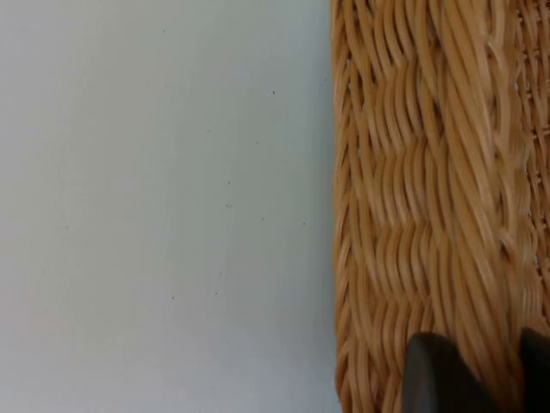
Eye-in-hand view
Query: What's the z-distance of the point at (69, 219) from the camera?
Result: 21.4 centimetres, roughly.
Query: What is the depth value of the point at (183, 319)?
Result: About 23.1 centimetres.
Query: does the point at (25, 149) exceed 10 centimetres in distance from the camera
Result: Yes.
